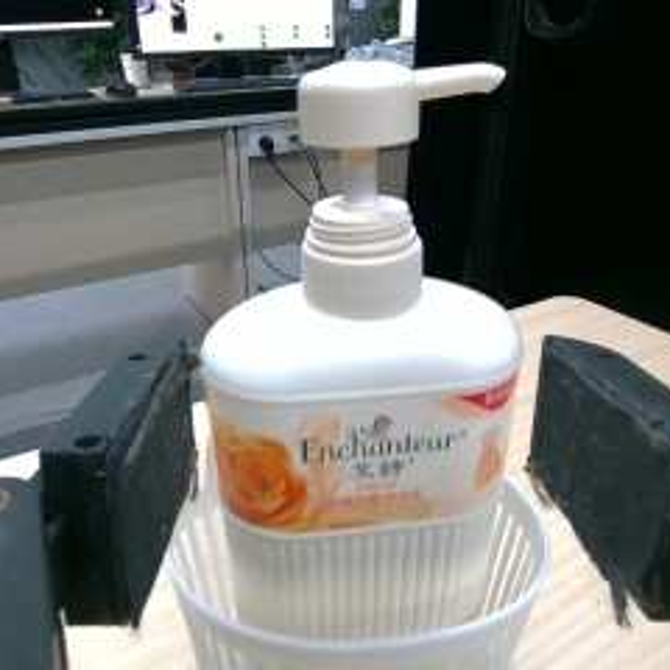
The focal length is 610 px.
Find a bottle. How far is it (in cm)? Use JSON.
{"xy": [361, 364], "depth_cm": 16.8}
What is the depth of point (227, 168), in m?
1.633
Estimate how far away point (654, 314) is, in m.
1.211
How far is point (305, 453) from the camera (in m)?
0.176
